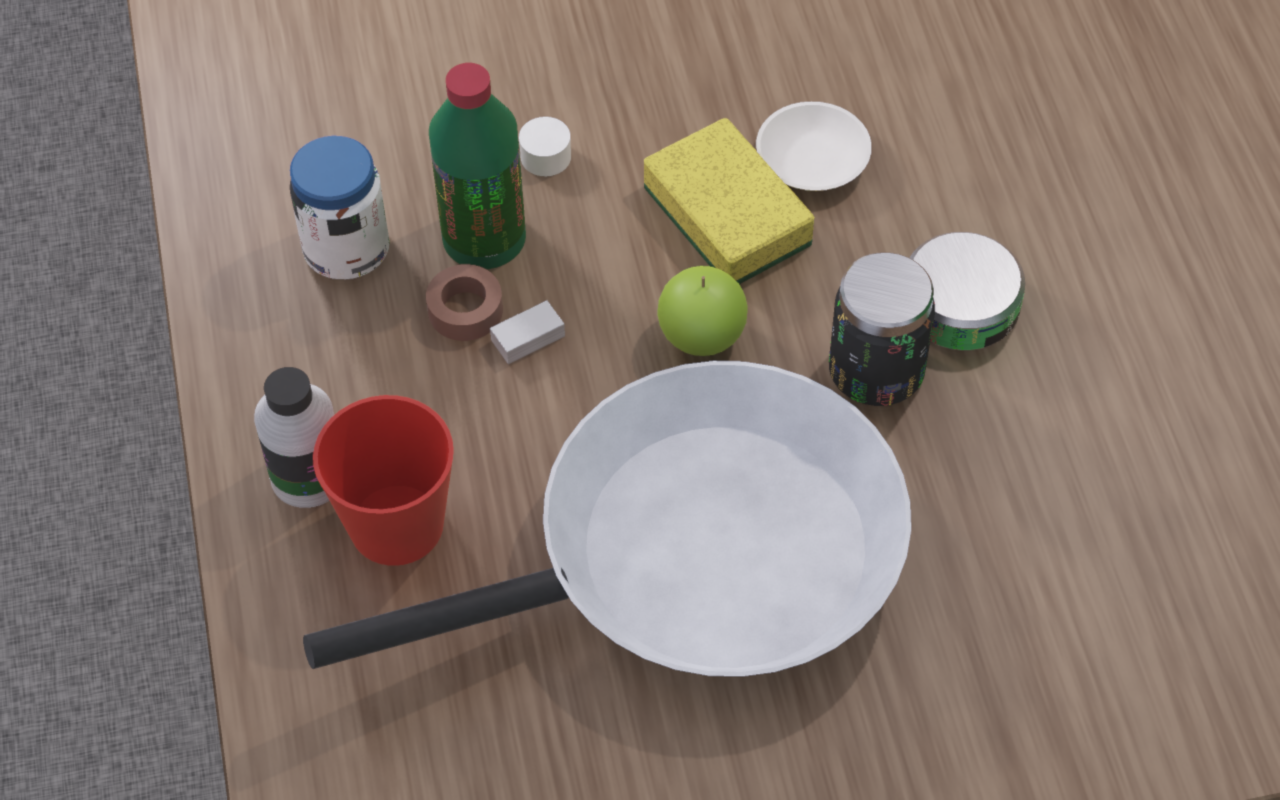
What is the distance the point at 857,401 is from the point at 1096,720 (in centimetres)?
27.9

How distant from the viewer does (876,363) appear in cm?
157.0

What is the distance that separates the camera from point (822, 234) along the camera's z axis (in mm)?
1703

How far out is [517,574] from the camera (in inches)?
60.87

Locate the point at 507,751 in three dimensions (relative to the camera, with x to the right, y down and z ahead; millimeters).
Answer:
(-84, 223, 1474)

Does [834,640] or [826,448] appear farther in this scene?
[826,448]

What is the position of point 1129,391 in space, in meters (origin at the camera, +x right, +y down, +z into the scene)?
(0.342, -0.006, 1.624)

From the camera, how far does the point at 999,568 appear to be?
60.85 inches

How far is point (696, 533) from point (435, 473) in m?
0.179

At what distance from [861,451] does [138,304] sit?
4.631 feet

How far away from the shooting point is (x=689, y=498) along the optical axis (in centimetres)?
157.3

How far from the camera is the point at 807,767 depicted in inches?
57.74

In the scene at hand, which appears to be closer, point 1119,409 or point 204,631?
point 1119,409

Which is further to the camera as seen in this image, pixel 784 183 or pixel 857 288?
pixel 784 183

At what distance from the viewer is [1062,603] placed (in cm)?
153.0

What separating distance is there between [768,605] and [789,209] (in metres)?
0.310

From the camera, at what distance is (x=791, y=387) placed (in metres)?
1.582

